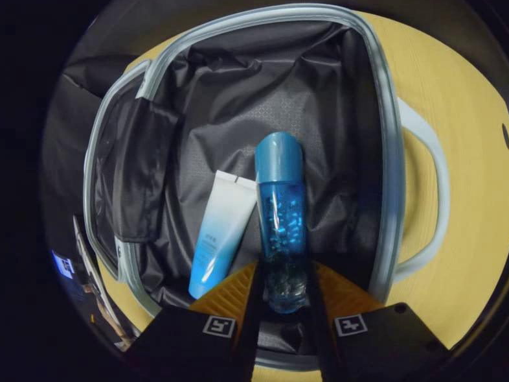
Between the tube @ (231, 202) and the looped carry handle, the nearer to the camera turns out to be the looped carry handle.
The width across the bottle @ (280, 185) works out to 0.031 m.
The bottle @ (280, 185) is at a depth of 0.140 m.
